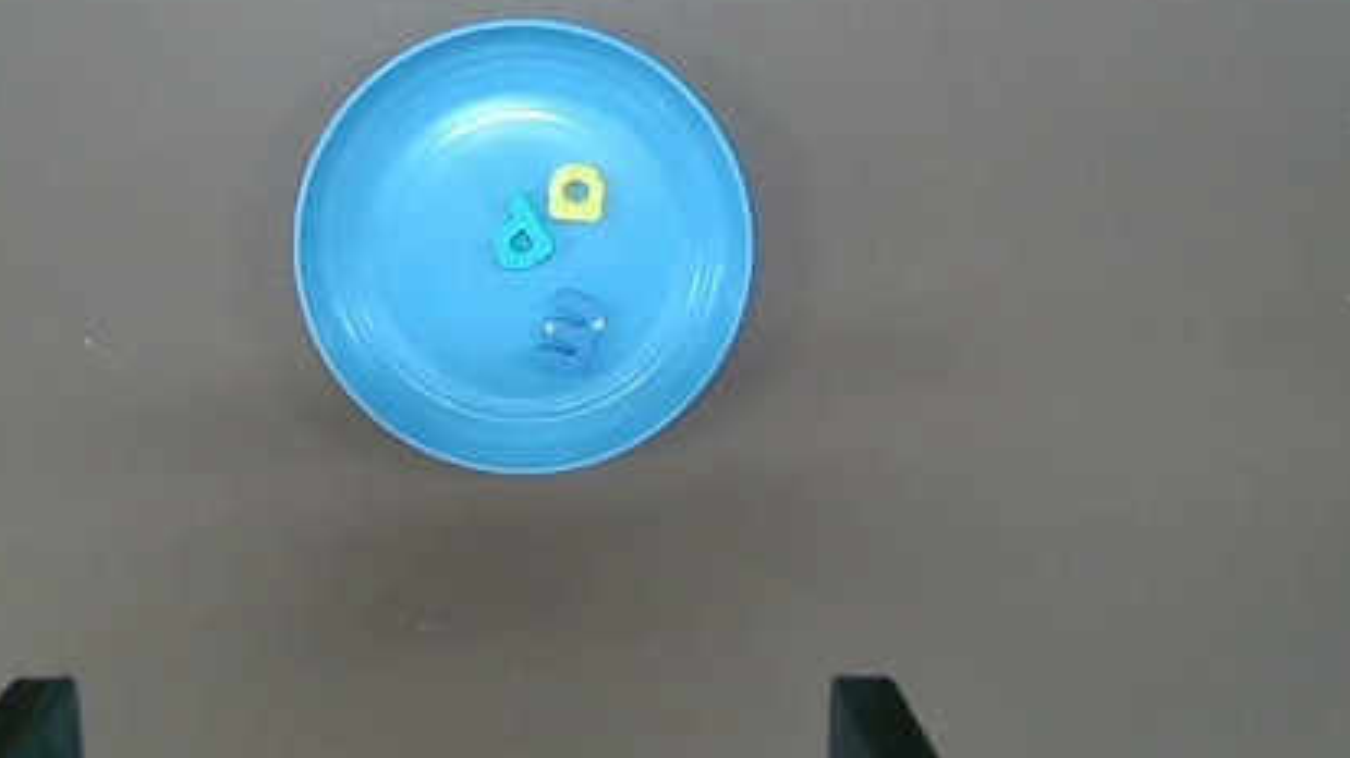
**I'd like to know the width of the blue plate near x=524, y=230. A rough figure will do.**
20 cm

